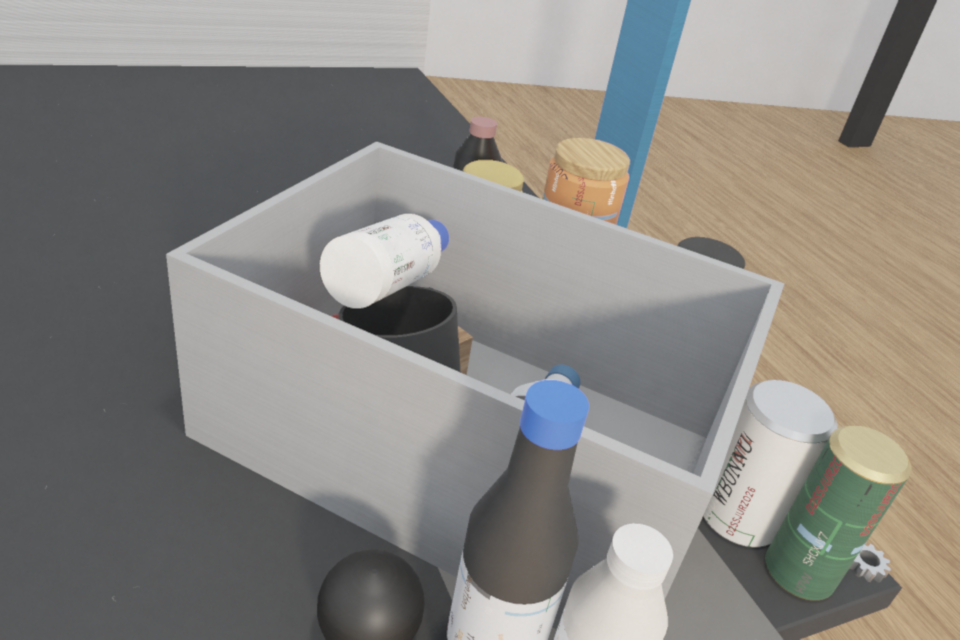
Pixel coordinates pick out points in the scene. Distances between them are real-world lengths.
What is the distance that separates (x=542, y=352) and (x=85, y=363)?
408mm

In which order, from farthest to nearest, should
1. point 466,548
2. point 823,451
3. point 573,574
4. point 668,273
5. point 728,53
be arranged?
point 728,53
point 668,273
point 823,451
point 573,574
point 466,548

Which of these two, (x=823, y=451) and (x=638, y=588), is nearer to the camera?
(x=638, y=588)

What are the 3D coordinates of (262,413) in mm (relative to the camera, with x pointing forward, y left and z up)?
(564, 157, -68)

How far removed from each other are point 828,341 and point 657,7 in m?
1.005

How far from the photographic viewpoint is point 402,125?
1.206 m

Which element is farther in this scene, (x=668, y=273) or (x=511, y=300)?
(x=511, y=300)

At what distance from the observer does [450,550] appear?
54.0 centimetres

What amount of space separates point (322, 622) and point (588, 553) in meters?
0.166

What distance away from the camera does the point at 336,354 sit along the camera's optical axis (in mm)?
497

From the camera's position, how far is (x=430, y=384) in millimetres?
472

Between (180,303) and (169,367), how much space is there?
0.164m

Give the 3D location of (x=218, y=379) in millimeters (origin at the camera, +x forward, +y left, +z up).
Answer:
(568, 191, -43)

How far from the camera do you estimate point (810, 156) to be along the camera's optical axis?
330.5 centimetres

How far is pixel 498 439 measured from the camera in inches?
18.42

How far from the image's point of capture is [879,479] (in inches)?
19.74

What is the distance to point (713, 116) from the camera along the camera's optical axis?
355.3 centimetres

